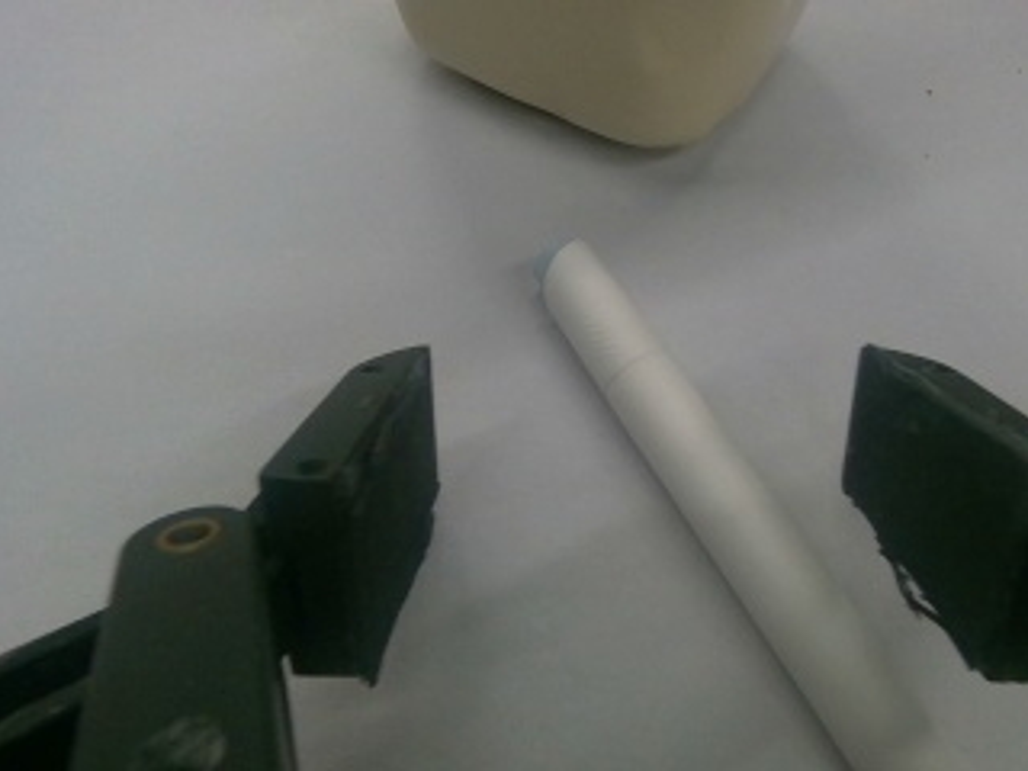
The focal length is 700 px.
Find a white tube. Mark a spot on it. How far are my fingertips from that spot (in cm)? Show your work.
Where the fingertips would meet: pixel (634, 398), depth ≈ 11.2 cm
White tube: pixel (804, 618), depth ≈ 9.8 cm
Forward = object depth - fingertip depth = 9.8 - 11.2 = -1.4 cm
Right of the fingertips ≈ 2.3 cm
Down from the fingertips ≈ 3.1 cm
Distance = √(forward² + right² + down²) = √((-1.4)² + 2.3² + 3.1²) = 4.1 cm
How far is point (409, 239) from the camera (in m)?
0.137
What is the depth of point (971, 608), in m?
0.072
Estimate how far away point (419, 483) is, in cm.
8.6
